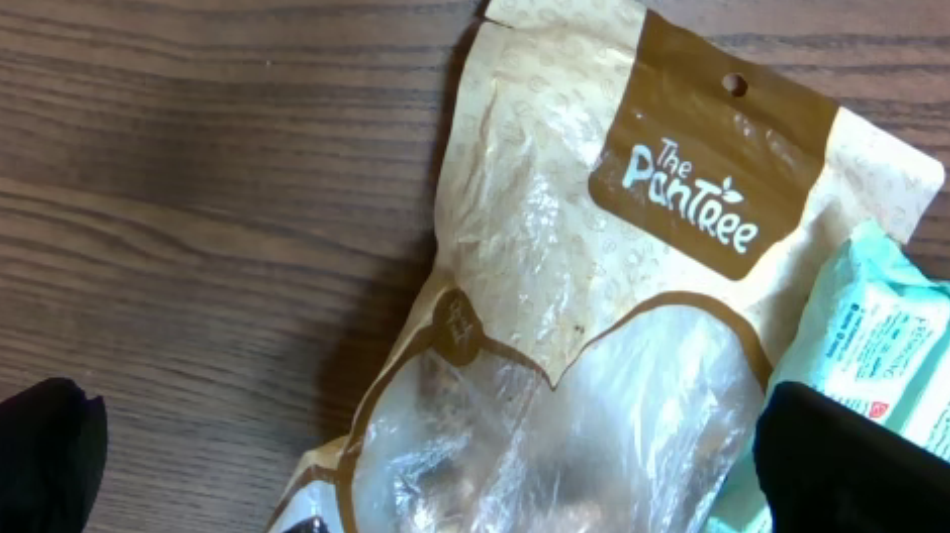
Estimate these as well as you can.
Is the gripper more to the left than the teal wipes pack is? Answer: Yes
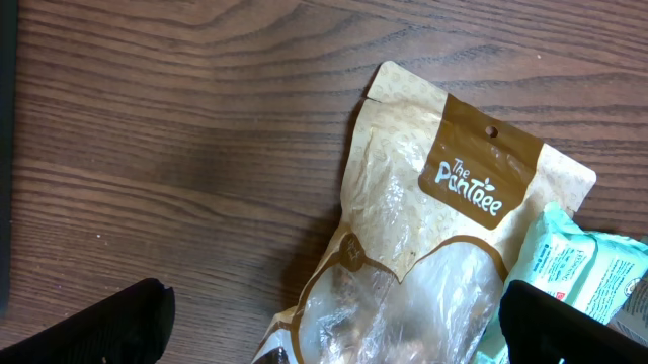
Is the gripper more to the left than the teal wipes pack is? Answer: Yes
